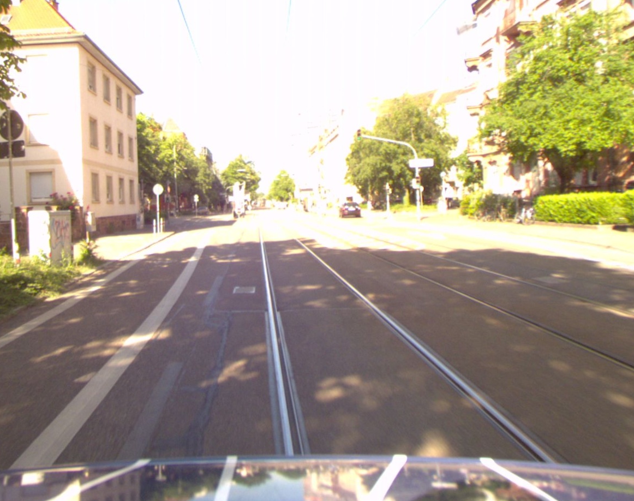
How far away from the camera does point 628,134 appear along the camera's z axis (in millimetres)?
19373

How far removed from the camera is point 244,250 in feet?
60.5

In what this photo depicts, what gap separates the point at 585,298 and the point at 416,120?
4774cm

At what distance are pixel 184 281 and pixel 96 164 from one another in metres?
17.8

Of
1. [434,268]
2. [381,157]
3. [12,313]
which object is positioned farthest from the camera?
[381,157]

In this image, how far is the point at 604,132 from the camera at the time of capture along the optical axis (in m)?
19.8

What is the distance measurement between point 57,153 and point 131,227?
1015 centimetres

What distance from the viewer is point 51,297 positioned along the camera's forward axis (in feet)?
28.9

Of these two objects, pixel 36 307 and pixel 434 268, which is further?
pixel 434 268

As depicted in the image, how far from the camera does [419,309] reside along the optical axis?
8195mm

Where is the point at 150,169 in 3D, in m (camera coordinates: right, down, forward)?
(-20.07, -9.52, 55.53)

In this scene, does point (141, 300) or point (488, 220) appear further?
point (488, 220)

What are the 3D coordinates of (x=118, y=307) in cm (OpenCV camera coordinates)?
(-347, 98, 815)

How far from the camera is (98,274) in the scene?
12.1 m

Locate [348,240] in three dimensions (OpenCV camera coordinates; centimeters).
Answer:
(108, -46, 2190)

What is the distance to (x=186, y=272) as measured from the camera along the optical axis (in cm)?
1210

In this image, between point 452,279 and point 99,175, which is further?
point 99,175

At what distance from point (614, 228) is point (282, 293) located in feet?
49.0

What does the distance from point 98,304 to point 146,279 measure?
2770 millimetres

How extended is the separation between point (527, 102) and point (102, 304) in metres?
20.3

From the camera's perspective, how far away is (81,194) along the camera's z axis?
911 inches

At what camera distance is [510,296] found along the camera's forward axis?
9438mm

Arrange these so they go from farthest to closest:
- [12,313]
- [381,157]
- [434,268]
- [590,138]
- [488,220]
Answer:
[381,157], [488,220], [590,138], [434,268], [12,313]
